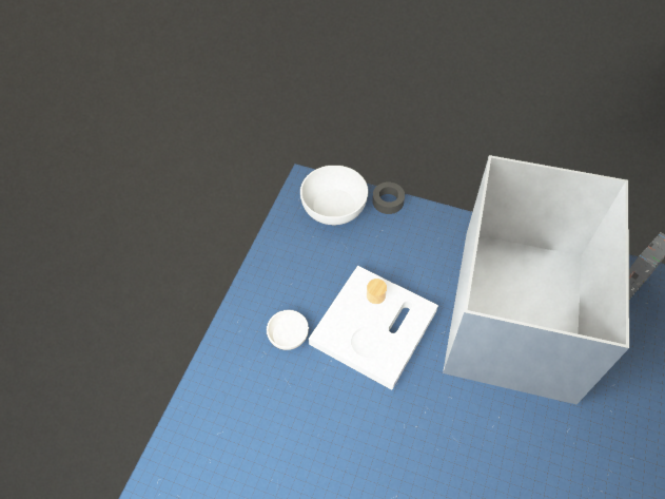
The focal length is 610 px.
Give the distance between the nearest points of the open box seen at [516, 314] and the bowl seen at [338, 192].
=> 16.7 cm.
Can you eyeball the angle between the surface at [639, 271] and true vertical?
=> 0 deg.
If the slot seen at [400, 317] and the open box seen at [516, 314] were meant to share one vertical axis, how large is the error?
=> 17.7 cm.
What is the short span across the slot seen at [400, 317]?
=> 1.4 cm.
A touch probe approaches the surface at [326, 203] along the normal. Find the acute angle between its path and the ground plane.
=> 90 deg.
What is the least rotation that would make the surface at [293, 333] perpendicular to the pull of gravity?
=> 0 deg.
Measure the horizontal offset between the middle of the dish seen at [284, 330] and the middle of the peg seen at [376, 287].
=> 13.9 cm.
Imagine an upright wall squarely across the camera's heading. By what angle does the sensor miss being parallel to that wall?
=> 57 deg.
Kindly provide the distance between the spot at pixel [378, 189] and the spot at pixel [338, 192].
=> 6.9 cm.
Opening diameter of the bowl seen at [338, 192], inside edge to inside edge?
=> 10.4 cm.
